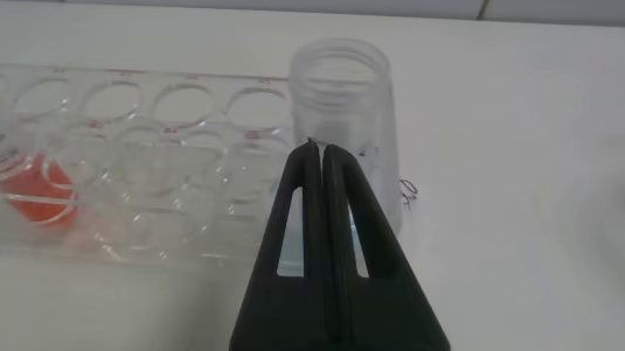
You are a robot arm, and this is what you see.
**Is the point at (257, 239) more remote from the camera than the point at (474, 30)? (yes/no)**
No

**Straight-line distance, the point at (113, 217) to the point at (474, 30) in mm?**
Roughly 322 mm

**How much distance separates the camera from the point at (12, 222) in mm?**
Roughly 214 mm

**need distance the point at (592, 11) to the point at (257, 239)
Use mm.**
Roughly 346 mm

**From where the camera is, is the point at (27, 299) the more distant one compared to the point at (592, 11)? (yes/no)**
No

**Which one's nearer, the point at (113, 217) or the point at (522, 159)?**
The point at (113, 217)

